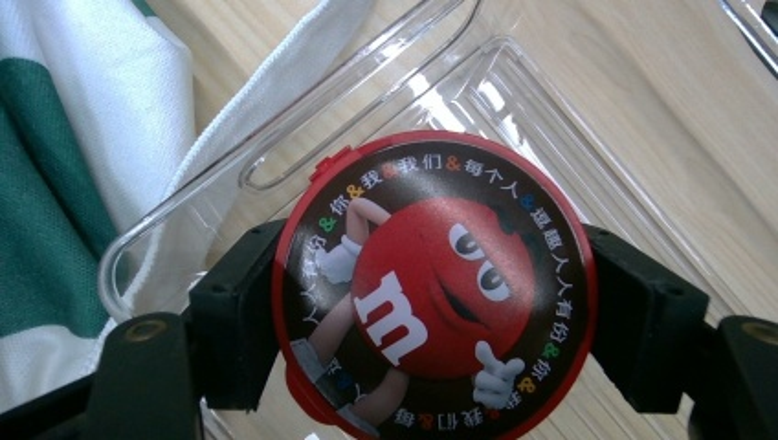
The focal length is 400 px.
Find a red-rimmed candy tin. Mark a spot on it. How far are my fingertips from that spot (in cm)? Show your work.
Where the fingertips would meet: at (419, 242), depth ≈ 11.2 cm
Red-rimmed candy tin: at (435, 292), depth ≈ 6.6 cm
Ahead = object depth − fingertip depth = 6.6 − 11.2 = -4.6 cm
Right of the fingertips ≈ -0.1 cm
Down from the fingertips ≈ 0.6 cm
Straight-line distance = √(ahead² + right² + down²) = √((-4.6)² + (-0.1)² + 0.6²) = 4.6 cm
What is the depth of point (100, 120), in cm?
12.9
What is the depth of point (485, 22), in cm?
17.2
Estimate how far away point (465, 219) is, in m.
0.067
